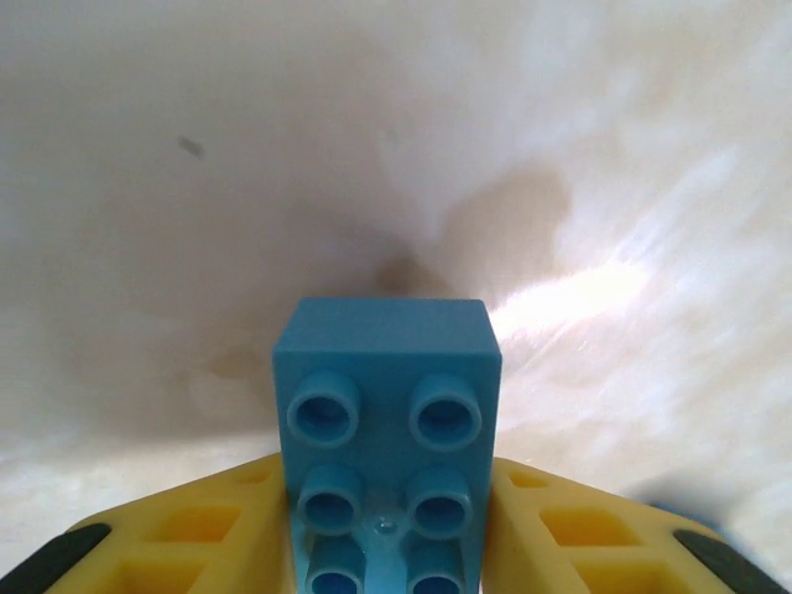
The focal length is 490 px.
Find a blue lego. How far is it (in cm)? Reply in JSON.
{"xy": [389, 383], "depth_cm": 6.8}
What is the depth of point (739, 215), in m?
0.099
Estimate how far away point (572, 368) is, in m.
0.108
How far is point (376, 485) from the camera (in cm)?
7.4
